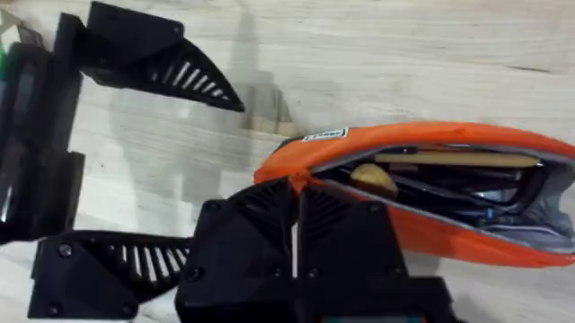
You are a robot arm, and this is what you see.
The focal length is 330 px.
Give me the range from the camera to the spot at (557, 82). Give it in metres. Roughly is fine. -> The camera is 0.27 metres from the spot at (557, 82).
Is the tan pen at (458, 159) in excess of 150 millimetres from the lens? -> yes
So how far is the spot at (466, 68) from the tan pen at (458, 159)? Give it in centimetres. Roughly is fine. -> Around 12 centimetres, point to point.
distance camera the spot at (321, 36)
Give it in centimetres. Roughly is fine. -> Approximately 33 centimetres.
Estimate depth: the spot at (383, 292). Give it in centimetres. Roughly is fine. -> It's 10 centimetres away.
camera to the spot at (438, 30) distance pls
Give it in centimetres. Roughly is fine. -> About 30 centimetres from the camera.
